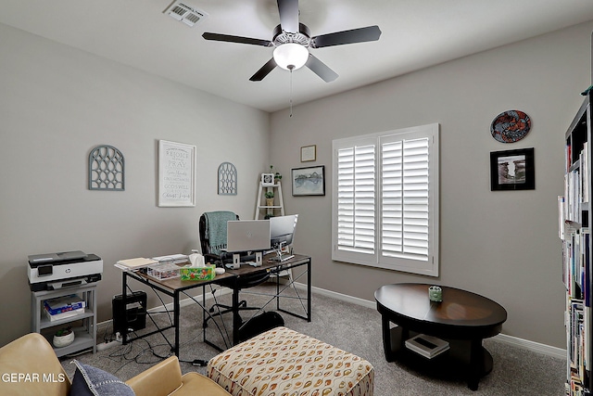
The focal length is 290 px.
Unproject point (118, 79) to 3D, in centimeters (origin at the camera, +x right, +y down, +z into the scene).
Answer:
(-193, -128, 318)

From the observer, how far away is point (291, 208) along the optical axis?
465 centimetres

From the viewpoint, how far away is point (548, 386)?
2.14 m

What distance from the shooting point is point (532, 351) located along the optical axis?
261 cm

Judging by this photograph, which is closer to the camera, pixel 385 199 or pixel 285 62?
pixel 285 62

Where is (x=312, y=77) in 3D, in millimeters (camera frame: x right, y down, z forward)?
(194, -1444, 3521)

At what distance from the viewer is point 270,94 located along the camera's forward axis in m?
4.09

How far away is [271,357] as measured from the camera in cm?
170

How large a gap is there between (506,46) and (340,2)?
175 centimetres

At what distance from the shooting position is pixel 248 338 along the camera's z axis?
2.88 meters

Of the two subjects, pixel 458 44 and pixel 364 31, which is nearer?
pixel 364 31

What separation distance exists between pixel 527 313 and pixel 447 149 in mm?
1704

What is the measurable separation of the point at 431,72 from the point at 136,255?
3885 millimetres

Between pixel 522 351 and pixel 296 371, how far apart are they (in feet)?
7.61

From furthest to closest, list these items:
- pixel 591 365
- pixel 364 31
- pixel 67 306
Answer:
1. pixel 67 306
2. pixel 364 31
3. pixel 591 365

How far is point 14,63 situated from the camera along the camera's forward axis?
257 cm

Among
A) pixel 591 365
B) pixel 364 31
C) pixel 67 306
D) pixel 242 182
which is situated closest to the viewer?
pixel 591 365

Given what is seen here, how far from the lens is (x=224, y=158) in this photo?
426cm

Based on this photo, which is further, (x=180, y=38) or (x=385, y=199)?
(x=385, y=199)

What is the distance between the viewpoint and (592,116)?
1.13 m

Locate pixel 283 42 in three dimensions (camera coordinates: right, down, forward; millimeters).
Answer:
(-98, -1224, 2311)

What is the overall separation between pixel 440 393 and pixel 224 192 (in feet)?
10.9

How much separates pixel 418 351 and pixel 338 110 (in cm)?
299
